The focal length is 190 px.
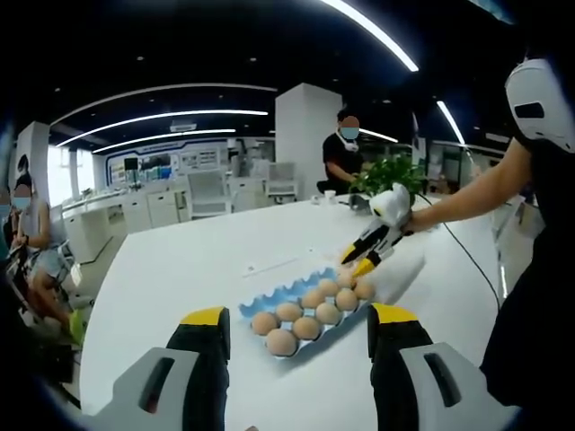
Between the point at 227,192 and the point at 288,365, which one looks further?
the point at 227,192

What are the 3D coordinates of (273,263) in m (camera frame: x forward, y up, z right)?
(0.535, -0.128, -0.059)

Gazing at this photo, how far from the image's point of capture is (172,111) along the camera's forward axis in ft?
12.218

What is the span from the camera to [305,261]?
545 millimetres

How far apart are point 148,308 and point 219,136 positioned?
6707mm

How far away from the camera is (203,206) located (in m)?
1.927

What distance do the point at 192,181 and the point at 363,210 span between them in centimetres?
167.0

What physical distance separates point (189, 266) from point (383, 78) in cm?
420.1

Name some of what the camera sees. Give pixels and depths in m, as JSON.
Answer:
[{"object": "white desk", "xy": [180, 260], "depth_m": 0.529}]

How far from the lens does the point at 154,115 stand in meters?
3.520

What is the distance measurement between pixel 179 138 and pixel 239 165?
3900mm

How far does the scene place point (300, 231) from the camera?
2.545 feet

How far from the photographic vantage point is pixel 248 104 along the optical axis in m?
4.374

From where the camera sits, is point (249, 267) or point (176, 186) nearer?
point (249, 267)

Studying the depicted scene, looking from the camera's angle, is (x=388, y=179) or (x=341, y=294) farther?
(x=388, y=179)

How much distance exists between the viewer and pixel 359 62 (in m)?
2.349

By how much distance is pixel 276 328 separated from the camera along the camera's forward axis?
269 millimetres

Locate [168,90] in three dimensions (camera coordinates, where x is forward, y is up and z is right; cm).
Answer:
(269.3, 273.8, -267.5)
